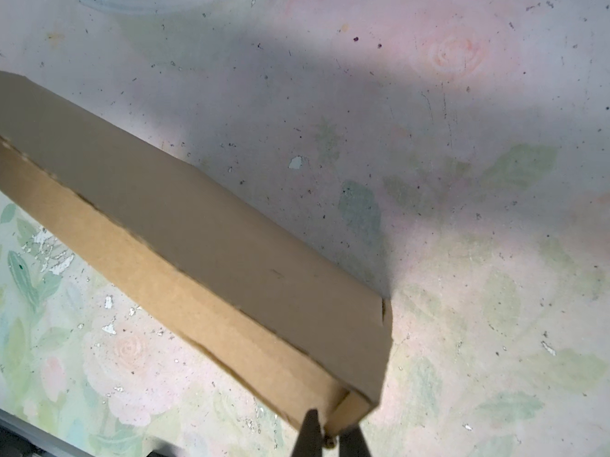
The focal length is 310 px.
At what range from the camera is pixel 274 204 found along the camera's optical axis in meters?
0.27

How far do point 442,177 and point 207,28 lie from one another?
0.788 feet

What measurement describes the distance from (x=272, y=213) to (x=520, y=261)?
0.19 metres

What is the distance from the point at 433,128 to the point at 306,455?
8.89 inches

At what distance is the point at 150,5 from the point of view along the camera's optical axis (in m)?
0.31

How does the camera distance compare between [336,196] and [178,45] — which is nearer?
[336,196]

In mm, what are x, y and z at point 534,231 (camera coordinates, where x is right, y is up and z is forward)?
(164, -2, 211)

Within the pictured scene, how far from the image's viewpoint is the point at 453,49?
23.3 cm

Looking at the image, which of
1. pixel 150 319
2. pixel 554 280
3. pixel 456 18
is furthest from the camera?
pixel 150 319

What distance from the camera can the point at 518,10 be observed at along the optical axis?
0.22m

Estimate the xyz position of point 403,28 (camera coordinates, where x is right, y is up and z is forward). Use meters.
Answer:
(0.077, 0.144, 0.245)

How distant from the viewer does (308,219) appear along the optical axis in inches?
10.20

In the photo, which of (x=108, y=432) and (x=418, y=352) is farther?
(x=108, y=432)

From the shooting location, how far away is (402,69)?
24.3 cm

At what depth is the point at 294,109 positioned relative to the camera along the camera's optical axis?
0.878 feet

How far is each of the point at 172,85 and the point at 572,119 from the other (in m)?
0.33

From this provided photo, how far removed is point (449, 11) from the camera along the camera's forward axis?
236 mm

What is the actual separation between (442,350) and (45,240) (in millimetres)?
395

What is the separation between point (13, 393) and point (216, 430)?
0.24 metres

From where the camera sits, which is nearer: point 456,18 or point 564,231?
point 564,231

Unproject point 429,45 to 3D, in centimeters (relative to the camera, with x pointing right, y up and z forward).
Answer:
(9.6, 13.0, 23.8)

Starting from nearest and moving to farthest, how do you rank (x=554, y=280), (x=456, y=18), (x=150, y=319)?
(x=554, y=280)
(x=456, y=18)
(x=150, y=319)

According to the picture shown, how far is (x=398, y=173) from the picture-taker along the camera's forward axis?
24.0cm
